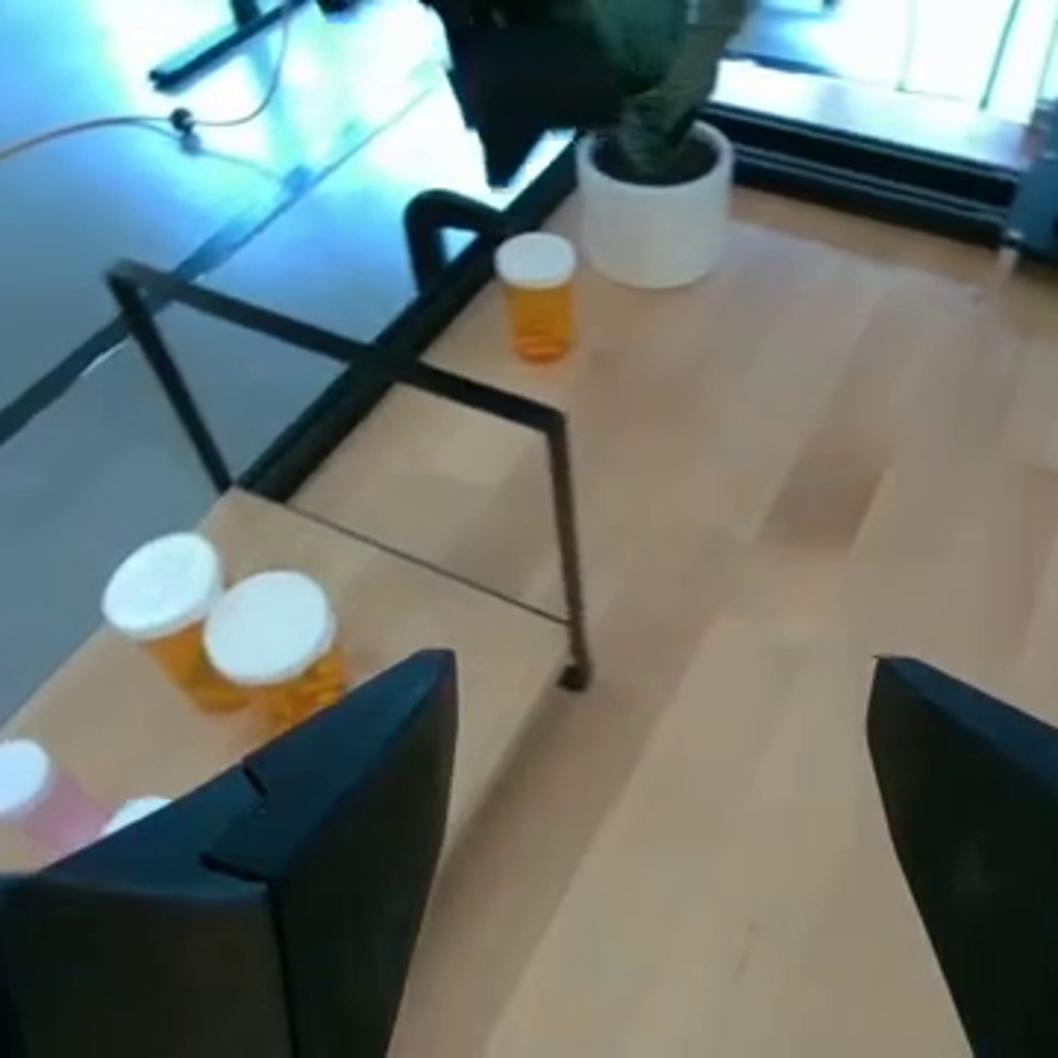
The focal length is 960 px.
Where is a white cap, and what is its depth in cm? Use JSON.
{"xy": [268, 621], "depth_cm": 34.9}
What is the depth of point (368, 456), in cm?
55.1
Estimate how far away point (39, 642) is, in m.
1.49
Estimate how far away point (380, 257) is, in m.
2.11
